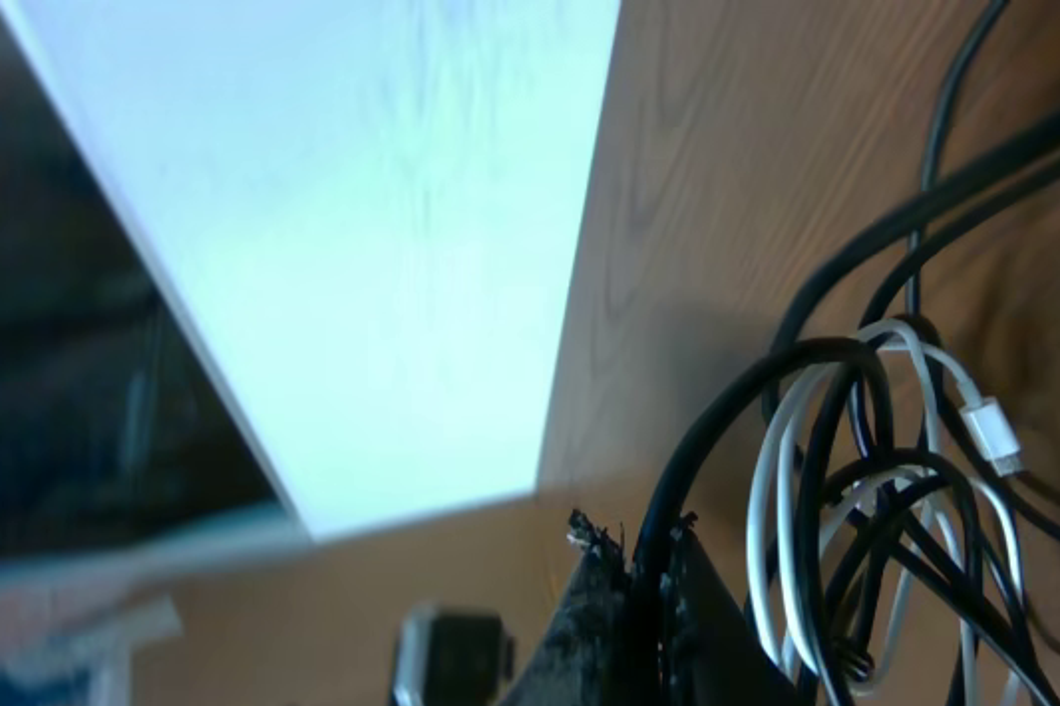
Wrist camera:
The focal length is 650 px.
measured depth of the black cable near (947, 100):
21.5cm
